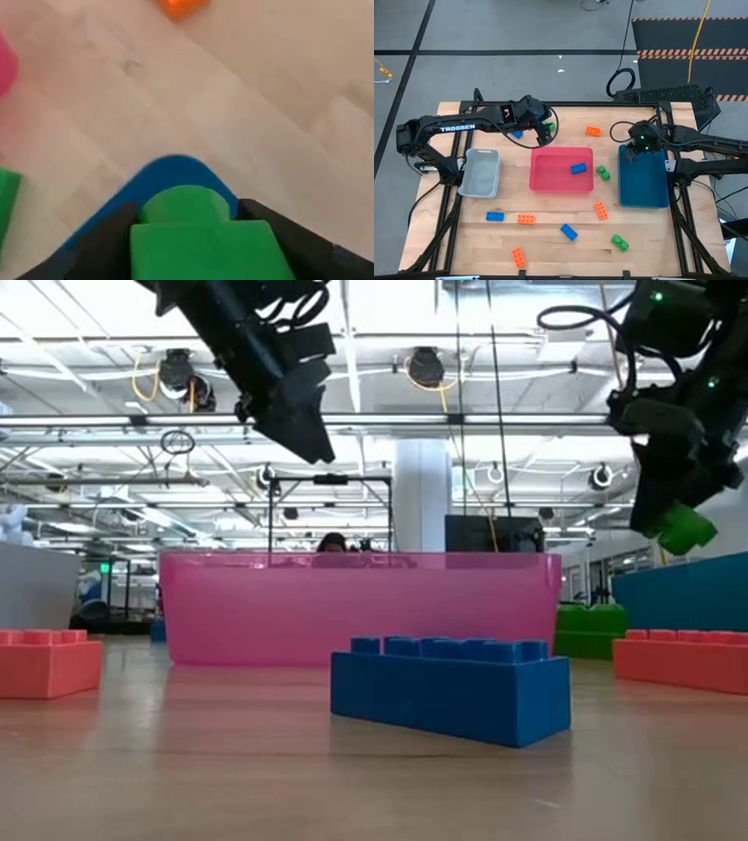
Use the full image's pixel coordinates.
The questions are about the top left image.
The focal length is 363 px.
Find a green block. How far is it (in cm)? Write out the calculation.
Pixel: (206, 267)
Opposite edges: (131, 267), (290, 267)
Size in the image = 290 - 131 = 159 px
Actual size ~ 3.2 cm
Distance from the camera = focal length * actual size / size in the image = 363 * 3.2 / 159 = 7.3 cm
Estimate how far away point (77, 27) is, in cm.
24.0
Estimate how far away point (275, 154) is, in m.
0.21
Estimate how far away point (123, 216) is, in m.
0.09
